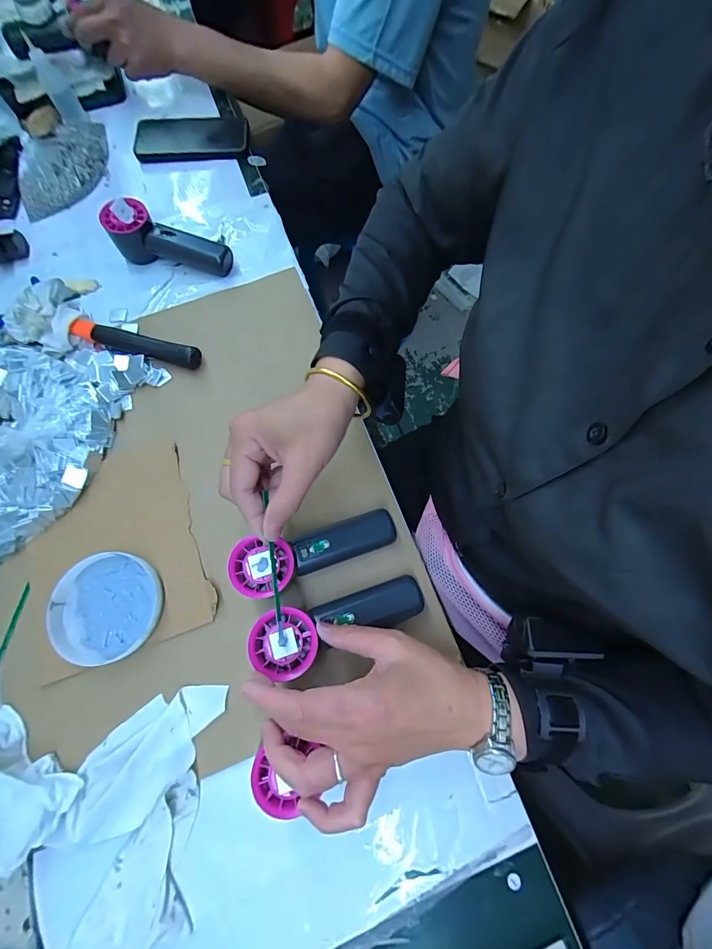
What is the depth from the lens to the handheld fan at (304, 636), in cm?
33.3
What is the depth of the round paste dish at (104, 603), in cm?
36.6
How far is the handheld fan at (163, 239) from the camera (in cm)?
48.2
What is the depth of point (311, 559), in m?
0.336
